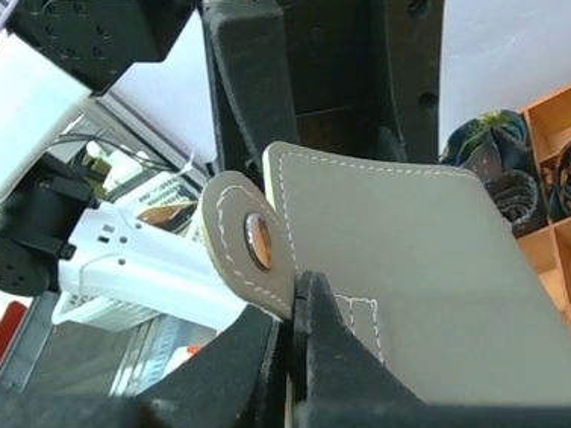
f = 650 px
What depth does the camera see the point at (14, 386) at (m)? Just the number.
3.436

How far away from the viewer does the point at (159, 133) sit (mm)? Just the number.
829

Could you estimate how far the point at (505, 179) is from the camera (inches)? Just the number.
23.2

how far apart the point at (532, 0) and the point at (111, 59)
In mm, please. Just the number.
460

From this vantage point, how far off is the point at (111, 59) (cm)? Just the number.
31.6

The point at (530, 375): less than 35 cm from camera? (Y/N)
Y

